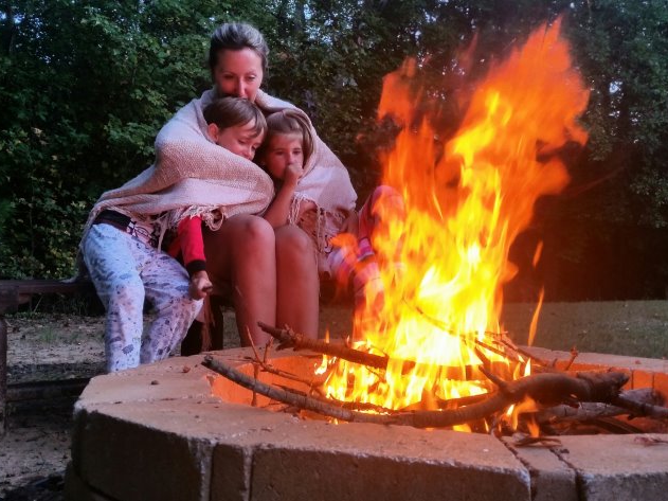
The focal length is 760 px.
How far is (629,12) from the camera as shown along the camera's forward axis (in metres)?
11.2

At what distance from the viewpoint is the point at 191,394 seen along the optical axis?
2015mm

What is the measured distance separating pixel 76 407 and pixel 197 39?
7986mm

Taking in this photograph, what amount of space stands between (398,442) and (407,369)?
65 centimetres

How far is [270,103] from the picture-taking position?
382cm

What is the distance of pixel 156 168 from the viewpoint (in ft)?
11.3

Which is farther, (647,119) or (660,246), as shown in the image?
(660,246)

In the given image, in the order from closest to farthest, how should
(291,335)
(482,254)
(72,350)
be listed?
(291,335)
(482,254)
(72,350)

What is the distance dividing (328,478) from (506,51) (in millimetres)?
10008

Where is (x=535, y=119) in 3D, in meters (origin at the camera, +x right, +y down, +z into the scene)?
(0.82, -0.53, 3.06)

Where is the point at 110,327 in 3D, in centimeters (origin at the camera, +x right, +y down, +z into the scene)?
(-89, 31, 304)

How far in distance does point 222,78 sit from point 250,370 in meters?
1.73

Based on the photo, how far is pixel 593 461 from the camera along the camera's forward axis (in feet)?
4.80

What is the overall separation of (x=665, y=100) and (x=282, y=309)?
9.99 metres

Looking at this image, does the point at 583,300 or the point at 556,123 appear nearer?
the point at 556,123

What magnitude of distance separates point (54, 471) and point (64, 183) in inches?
261

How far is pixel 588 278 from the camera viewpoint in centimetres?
1382

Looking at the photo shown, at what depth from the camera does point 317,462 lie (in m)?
1.49

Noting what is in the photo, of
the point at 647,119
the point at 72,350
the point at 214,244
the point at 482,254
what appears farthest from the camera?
the point at 647,119

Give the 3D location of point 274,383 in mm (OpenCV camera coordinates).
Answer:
(-210, 472, 2678)

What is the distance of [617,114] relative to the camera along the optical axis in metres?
11.7

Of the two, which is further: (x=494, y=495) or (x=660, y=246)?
(x=660, y=246)

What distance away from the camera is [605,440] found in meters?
1.63
